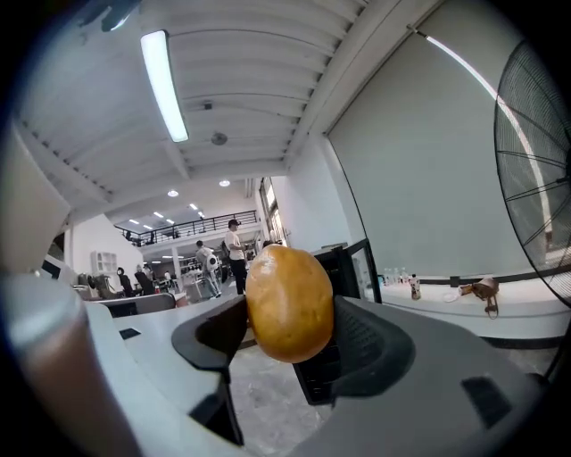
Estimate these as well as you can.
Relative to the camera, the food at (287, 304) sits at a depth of 0.072 m.
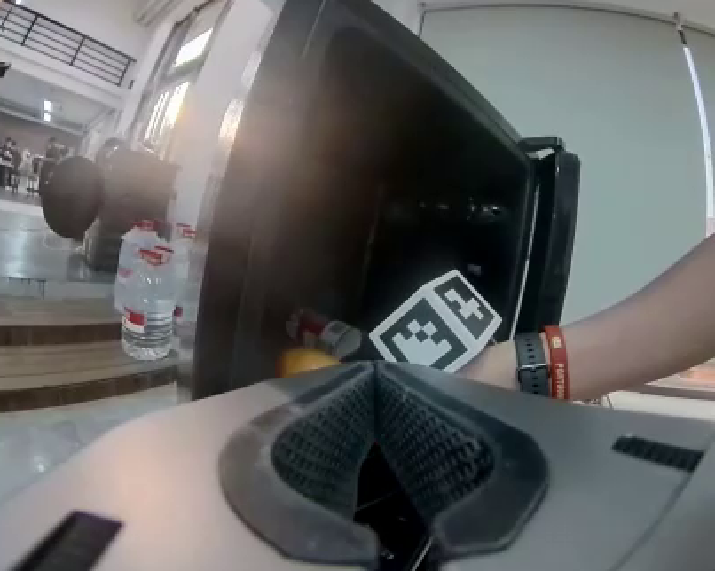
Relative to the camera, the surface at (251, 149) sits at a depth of 0.129 m.
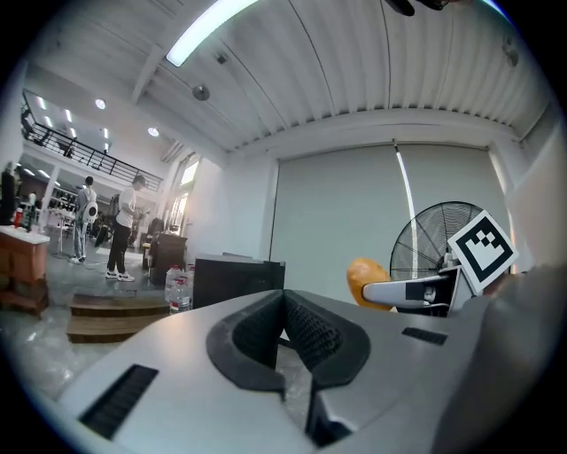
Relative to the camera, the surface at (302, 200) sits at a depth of 1.944 m.
